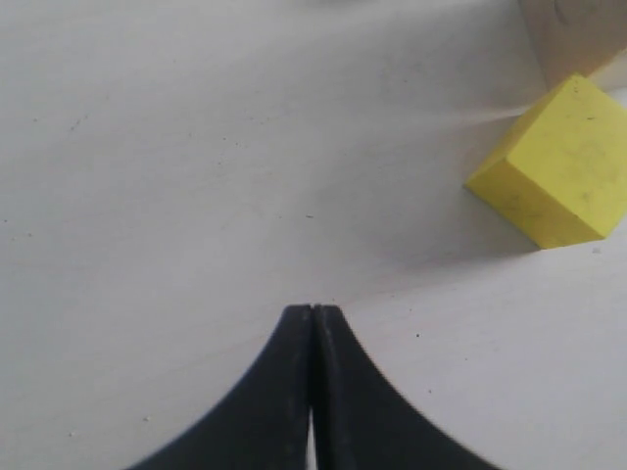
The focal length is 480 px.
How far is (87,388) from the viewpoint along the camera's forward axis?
269mm

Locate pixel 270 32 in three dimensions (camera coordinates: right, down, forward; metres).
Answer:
(-0.026, -0.115, 0.310)

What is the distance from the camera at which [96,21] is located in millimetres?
308

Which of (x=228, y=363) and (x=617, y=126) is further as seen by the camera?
(x=228, y=363)

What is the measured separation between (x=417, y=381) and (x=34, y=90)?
0.941 ft

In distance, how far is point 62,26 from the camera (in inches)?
12.06

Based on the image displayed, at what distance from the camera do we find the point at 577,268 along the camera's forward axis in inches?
11.36

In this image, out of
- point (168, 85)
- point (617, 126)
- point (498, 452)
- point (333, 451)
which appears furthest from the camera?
point (168, 85)

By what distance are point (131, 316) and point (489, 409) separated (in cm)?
20.8

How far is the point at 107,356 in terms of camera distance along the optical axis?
272 mm

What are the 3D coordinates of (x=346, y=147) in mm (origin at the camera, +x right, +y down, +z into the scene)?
(21, -41, 297)

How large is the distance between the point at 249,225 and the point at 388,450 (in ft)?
0.76

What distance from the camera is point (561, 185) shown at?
233 millimetres

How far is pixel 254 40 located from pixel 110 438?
0.25 meters

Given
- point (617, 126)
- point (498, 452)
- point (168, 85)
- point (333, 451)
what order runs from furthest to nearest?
point (168, 85)
point (498, 452)
point (617, 126)
point (333, 451)

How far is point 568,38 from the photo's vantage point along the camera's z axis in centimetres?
27.2

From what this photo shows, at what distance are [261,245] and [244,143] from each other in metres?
0.06

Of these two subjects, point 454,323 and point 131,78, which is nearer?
point 454,323

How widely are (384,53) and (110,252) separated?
8.17 inches

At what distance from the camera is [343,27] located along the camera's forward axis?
31.1 centimetres

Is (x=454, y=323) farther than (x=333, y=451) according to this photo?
Yes

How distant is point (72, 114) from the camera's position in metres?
0.30

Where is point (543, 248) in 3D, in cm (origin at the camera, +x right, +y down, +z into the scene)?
(13.7, 2.1, 28.7)
